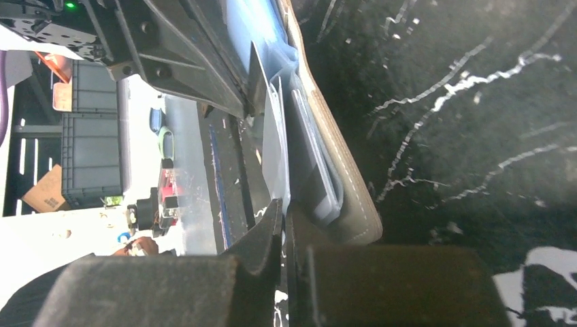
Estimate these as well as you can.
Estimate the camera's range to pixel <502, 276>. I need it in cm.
8.3
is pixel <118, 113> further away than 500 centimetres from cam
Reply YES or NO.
NO
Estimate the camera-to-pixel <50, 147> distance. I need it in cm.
230.6
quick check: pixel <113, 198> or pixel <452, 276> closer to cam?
pixel <452, 276>
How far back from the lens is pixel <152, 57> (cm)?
18.3
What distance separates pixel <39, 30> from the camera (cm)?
25.5
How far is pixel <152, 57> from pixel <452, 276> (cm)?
20.0
